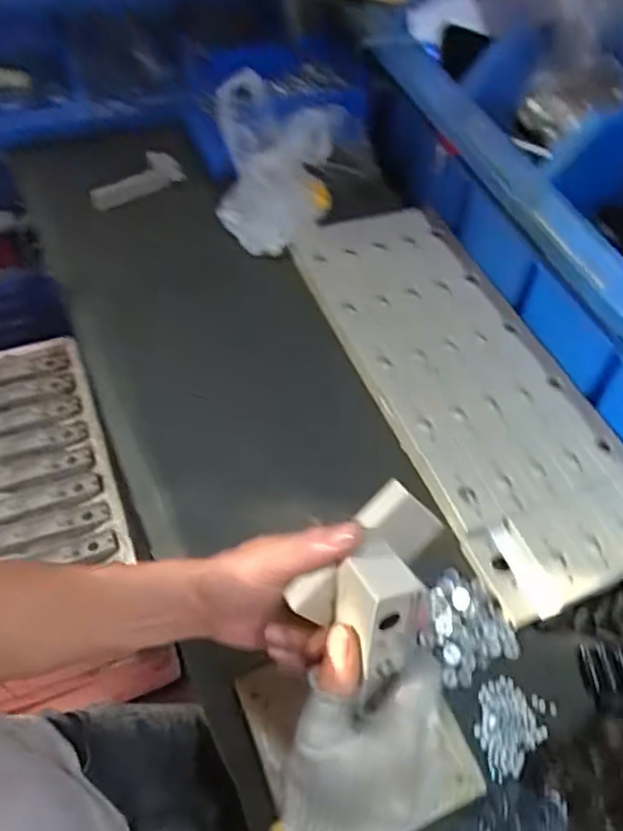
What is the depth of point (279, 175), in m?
0.693
